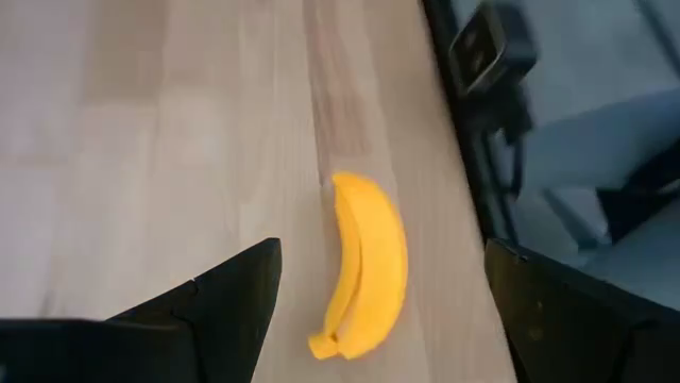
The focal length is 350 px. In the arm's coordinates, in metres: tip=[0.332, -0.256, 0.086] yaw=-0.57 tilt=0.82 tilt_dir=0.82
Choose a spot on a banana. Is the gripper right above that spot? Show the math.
Banana: at (364, 306)
Where the gripper would land: (345, 285)
Error right in the image ~ 0.006 m
Error up in the image ~ -0.010 m
Image right, in the arm's axes = (cos(yaw), sin(yaw)) = (cos(-0.57), sin(-0.57)) = (0.842, -0.540)
Image up, in the arm's axes = (-sin(yaw), cos(yaw)) = (0.540, 0.842)
Move = error right * image right + error up * image up = 0.006 * (0.842, -0.540) + (-0.010) * (0.540, 0.842) = (0.000, -0.012) m
Target = tip + move = (0.332, -0.256) + (0.000, -0.012) = (0.332, -0.268) m
Length of the move = sqrt(0.000**2 + (-0.012)**2) = 0.012 m
Lined up (within 0.02 m)? 0.012 < 0.02, so yes
